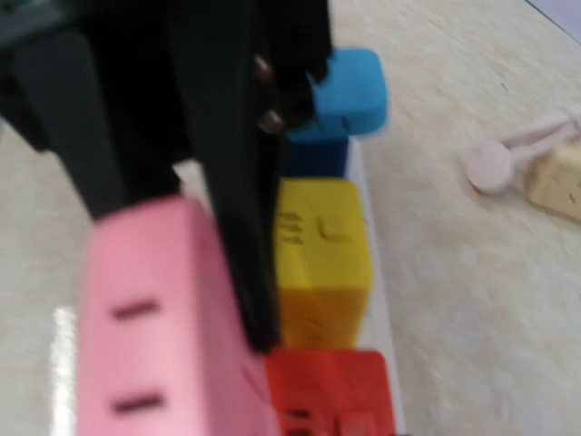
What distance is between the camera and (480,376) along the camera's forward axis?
24.4 cm

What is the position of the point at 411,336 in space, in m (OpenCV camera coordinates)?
(0.073, 0.069, 0.260)

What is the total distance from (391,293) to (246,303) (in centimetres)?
20.6

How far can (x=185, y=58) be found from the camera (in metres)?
0.09

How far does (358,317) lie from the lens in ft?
0.62

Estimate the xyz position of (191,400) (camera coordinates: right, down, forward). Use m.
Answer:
(-0.010, 0.020, 0.048)

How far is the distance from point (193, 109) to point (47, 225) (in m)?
0.25

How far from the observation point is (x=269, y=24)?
12.3 centimetres

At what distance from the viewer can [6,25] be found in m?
0.10

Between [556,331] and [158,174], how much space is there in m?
0.26

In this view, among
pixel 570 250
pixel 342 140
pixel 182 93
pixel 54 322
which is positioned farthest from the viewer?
pixel 570 250

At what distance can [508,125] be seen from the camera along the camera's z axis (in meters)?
0.41

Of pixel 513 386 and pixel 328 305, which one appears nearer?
pixel 328 305

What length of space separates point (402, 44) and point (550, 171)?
0.837 ft

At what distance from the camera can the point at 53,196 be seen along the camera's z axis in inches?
12.37

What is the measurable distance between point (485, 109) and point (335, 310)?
1.075ft

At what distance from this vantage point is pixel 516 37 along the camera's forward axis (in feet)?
1.79

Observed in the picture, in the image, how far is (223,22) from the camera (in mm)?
92

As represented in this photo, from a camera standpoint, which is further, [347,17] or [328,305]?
[347,17]

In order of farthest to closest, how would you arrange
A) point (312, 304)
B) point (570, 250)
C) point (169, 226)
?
point (570, 250)
point (312, 304)
point (169, 226)

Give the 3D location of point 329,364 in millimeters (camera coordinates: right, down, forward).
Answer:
(15, 49, 150)

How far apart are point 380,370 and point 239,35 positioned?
11.4 cm

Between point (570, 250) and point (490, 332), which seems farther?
point (570, 250)
